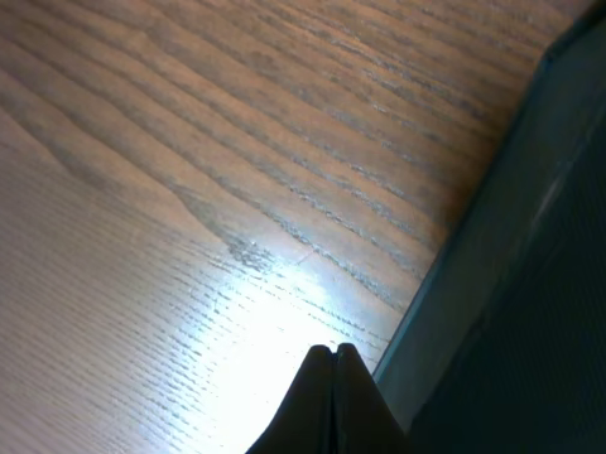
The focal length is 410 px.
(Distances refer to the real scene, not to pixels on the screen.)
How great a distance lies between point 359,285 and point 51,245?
0.143 meters

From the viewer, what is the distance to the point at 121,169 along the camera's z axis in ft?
0.595

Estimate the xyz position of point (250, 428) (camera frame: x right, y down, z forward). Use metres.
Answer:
(-0.023, 0.088, 0.180)

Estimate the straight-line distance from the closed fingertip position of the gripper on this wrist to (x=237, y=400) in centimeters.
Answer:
10.0

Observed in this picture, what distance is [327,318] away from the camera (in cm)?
16.6

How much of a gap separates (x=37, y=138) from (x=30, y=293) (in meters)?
0.073

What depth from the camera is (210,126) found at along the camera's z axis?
6.67 inches

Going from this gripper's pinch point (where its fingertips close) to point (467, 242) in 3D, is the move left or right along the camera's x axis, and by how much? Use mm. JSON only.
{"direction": "right", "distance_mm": 56}

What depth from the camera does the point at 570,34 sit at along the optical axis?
0.134 meters

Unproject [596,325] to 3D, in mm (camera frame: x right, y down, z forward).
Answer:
(101, 34, 134)

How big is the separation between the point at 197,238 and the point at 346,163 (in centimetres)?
7.1

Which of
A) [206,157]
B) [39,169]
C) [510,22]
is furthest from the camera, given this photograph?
[39,169]

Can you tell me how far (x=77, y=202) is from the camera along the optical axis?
18.9 cm

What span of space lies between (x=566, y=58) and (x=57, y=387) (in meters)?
0.259

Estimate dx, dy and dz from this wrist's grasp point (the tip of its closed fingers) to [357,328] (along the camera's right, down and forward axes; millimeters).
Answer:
(17, 6, 69)

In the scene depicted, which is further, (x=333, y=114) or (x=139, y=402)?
(x=139, y=402)

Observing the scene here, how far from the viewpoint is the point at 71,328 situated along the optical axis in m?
0.197

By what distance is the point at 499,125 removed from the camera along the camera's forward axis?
143 mm

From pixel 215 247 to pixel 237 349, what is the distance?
0.147ft

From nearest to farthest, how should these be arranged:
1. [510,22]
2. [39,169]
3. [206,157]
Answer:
[510,22], [206,157], [39,169]

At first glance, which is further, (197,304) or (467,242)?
(197,304)

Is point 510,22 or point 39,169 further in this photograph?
point 39,169

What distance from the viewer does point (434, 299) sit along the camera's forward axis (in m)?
0.155

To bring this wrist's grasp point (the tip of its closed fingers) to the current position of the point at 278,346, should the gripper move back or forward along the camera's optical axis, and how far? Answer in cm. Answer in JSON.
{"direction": "forward", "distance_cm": 7.8}

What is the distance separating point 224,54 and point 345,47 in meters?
0.049

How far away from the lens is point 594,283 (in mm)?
134

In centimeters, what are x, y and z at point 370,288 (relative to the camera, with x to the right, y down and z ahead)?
(2.7, 2.4, 16.0)
